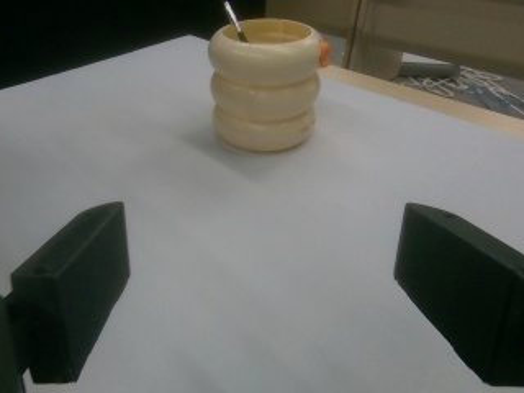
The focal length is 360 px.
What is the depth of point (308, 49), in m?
0.287
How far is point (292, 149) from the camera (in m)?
0.345
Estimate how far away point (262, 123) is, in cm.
31.9
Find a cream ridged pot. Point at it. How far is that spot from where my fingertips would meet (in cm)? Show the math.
Where the fingertips would meet: pixel (256, 217), depth ≈ 11.2 cm
Cream ridged pot: pixel (264, 84), depth ≈ 29.4 cm
Ahead = object depth - fingertip depth = 29.4 - 11.2 = 18.2 cm
Right of the fingertips ≈ 2.1 cm
Down from the fingertips ≈ -9.9 cm
Distance = √(ahead² + right² + down²) = √(18.2² + 2.1² + (-9.9)²) = 20.8 cm
